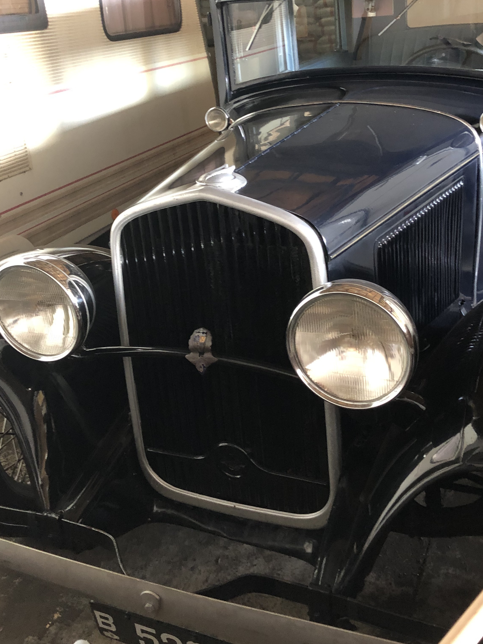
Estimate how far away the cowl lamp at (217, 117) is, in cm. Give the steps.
Endpoints: (204, 119), (230, 119)
Real span: about 10.2 cm
Span in the image = 230 - 204 = 26 px
Focal length: about 690 px
Distance from the camera = focal length * real span / span in the image = 690 * 10.2 / 26 = 270.7 cm
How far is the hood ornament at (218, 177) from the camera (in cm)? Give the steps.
Endpoints: (200, 176), (245, 185)
Real span: about 10.4 cm
Span in the image = sqrt((245 - 200)^2 + (185 - 176)^2) = 46 px
Distance from the camera = focal length * real span / span in the image = 690 * 10.4 / 46 = 156.0 cm
